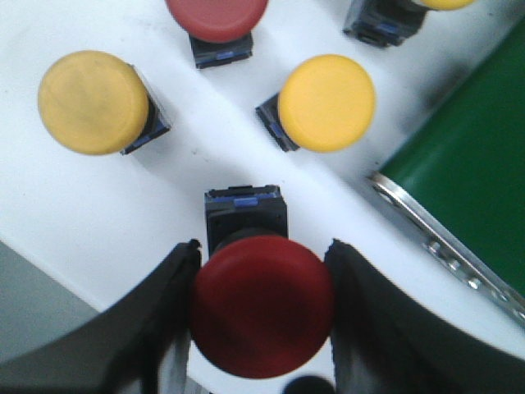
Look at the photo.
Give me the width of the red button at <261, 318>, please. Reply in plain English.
The span of the red button at <261, 318> from edge to edge is 3.5 cm.
